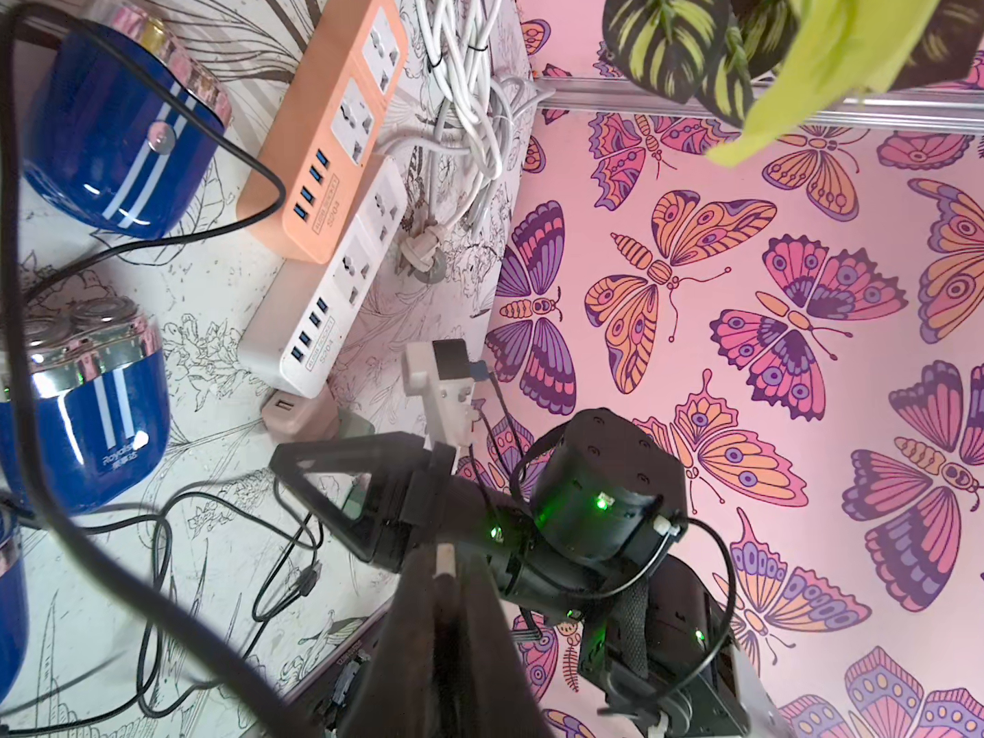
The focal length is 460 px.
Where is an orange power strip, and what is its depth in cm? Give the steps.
Pixel: (321, 136)
Edges: (283, 102), (377, 136)
Size in pixels = √((377 − 283)² + (136 − 102)²) = 100 px
True size ≈ 5.8 cm
Distance = focal length × true size / size in pixels = 460 × 5.8 / 100 = 26.7 cm
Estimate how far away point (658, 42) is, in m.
0.20
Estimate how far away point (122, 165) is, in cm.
15.7
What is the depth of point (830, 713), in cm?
57.0
